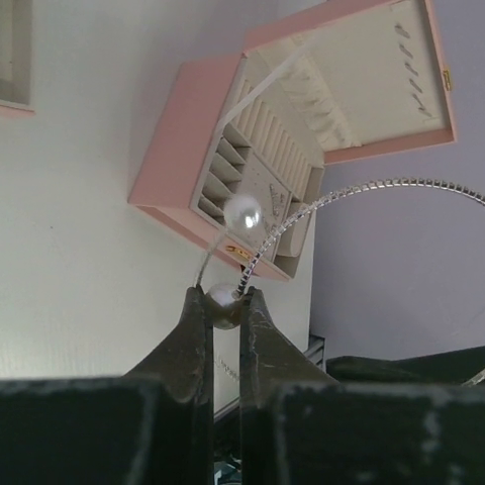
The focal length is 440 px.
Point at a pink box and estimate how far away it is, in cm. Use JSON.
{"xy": [341, 70], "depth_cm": 45.6}
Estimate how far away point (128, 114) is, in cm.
42.1
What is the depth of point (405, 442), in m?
0.031
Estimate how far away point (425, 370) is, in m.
0.252
